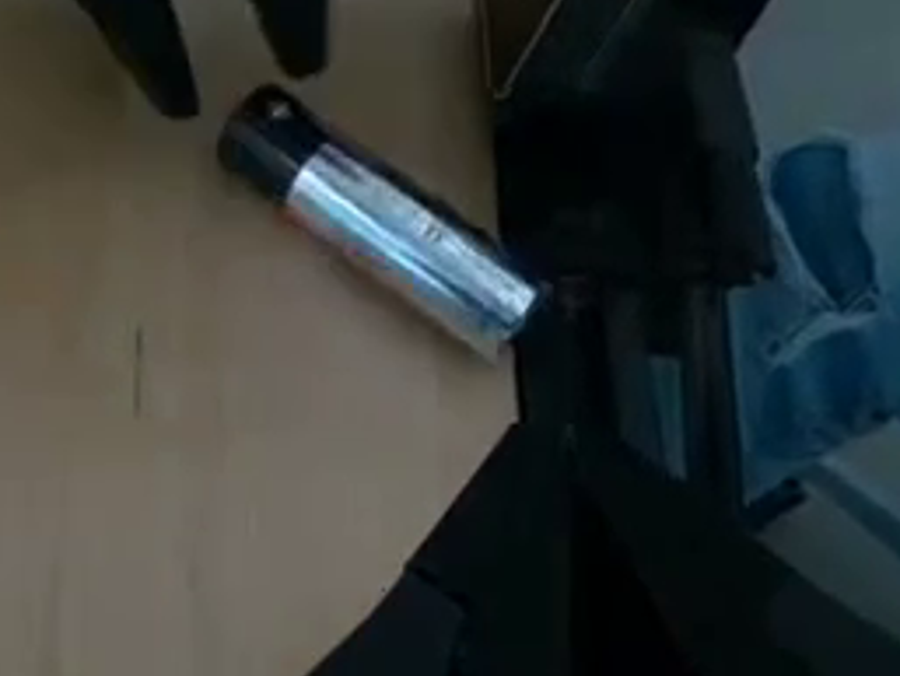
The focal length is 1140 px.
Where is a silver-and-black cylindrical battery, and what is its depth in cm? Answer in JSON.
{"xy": [351, 201], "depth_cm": 15.8}
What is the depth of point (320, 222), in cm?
16.0
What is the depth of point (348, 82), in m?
0.184
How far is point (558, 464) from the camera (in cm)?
9.4
